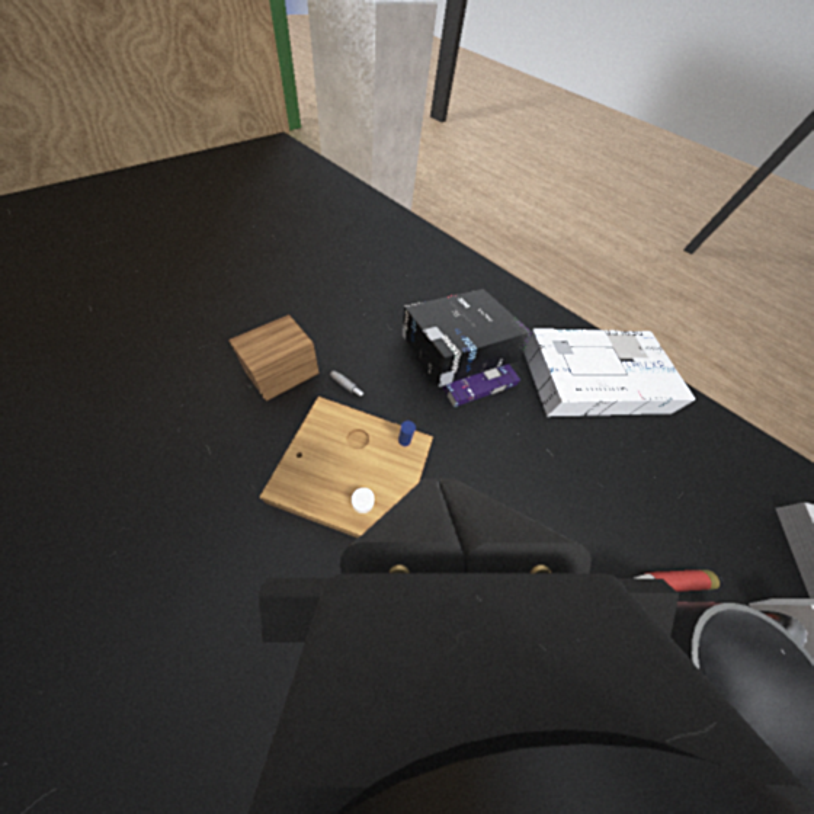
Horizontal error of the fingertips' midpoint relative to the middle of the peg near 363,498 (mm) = 41 mm
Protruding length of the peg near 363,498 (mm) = 11 mm
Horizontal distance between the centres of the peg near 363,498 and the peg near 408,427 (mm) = 65 mm
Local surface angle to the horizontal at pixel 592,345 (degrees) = 0°
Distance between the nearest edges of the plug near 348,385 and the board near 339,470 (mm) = 23 mm
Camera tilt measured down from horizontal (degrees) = 58°
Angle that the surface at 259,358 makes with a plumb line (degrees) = 89°
